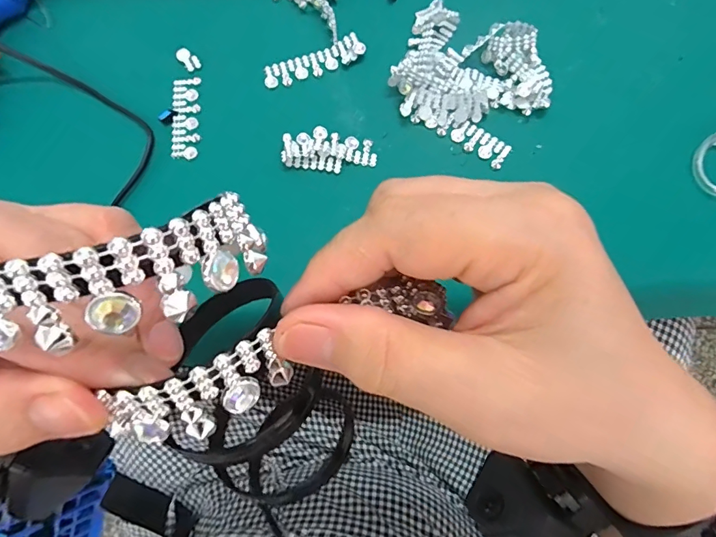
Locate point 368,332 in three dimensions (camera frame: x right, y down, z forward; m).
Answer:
(0.003, 0.016, 0.109)

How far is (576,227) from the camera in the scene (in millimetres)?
97

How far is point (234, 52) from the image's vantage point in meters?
0.345

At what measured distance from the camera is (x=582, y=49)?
32.4 centimetres

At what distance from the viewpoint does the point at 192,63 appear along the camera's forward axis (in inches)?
13.62

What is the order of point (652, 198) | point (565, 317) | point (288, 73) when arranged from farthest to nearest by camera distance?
point (288, 73) > point (652, 198) > point (565, 317)

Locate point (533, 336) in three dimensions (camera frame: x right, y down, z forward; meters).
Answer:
(0.042, 0.016, 0.100)

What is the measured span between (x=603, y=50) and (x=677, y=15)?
6.6 centimetres

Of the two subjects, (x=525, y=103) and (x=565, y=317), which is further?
(x=525, y=103)

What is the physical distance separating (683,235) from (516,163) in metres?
0.130

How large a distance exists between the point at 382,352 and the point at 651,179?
0.293m

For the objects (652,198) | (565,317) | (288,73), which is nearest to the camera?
(565,317)

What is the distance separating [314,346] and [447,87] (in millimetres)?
262

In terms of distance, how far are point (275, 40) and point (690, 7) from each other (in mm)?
326

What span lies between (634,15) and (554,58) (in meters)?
0.076

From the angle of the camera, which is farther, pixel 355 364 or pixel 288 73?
pixel 288 73

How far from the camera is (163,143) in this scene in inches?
13.09

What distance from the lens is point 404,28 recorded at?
13.17 inches

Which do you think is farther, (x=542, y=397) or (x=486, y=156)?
(x=486, y=156)

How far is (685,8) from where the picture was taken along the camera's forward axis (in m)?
0.322

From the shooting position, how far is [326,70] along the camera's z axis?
1.103 feet

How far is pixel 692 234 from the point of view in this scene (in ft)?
0.961

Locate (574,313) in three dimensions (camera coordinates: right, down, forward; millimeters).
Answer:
(50, 10, 96)
